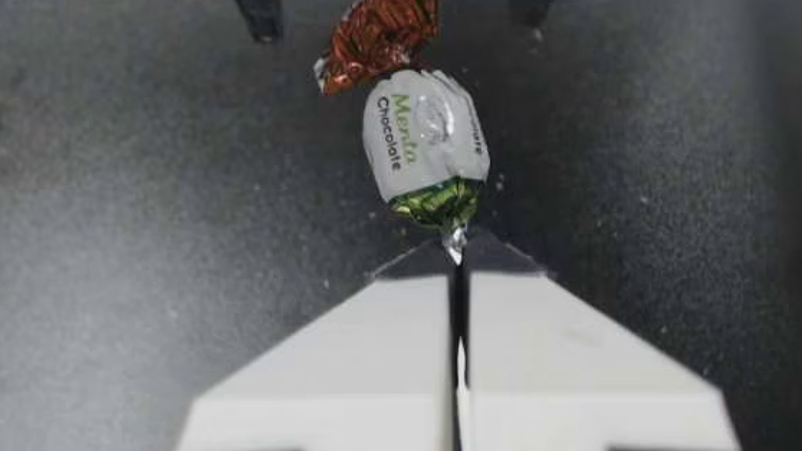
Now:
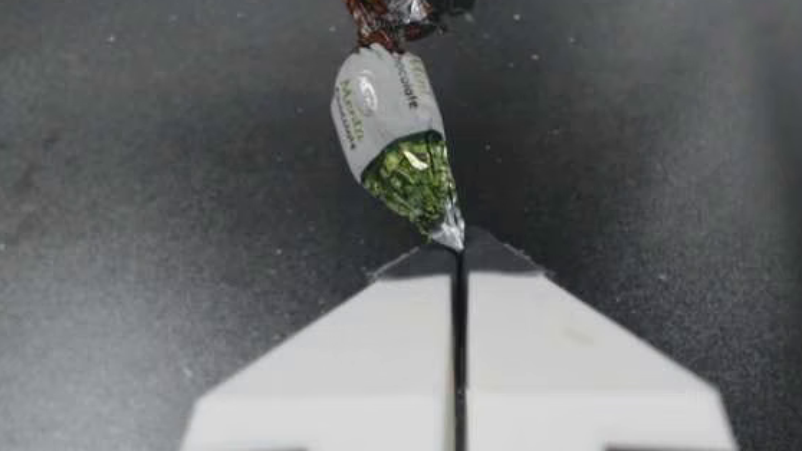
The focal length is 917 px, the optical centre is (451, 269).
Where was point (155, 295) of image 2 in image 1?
[135, 236]
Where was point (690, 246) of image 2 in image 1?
[672, 166]
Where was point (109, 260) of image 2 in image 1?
[86, 203]
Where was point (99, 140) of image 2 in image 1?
[67, 77]
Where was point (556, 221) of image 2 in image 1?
[536, 146]
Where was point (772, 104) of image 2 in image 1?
[755, 13]
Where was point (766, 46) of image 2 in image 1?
out of view
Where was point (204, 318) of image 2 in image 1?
[185, 258]
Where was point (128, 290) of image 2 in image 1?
[107, 233]
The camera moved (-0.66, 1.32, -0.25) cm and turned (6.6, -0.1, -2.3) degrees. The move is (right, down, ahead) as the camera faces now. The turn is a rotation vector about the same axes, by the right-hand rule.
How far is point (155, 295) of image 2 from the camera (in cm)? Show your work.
In image 1: (135, 236)
Lens distortion: small
With the camera's turn undone = (135, 236) rotated by (-6.6, 0.1, 2.3) degrees = (136, 329)
Parallax in y = 329 - 295 = 34 px
Pixels from centre = 329 - 269 = 60 px
Depth = (focal length * move down - pixels from centre * move ahead) / parallax = (917 * 1.32 - 60 * (-0.25)) / 34 = (1210.44 - (-15)) / 34 = 1225.44 / 34 = 36.0 cm
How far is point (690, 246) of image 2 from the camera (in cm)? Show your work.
In image 1: (672, 166)
Lens distortion: small
With the camera's turn undone = (672, 166) rotated by (-6.6, 0.1, 2.3) degrees = (674, 281)
Parallax in y = 281 - 246 = 35 px
Pixels from centre = 281 - 269 = 12 px
Depth = (focal length * move down - pixels from centre * move ahead) / parallax = (917 * 1.32 - 12 * (-0.25)) / 35 = (1210.44 - (-3)) / 35 = 1213.44 / 35 = 34.7 cm
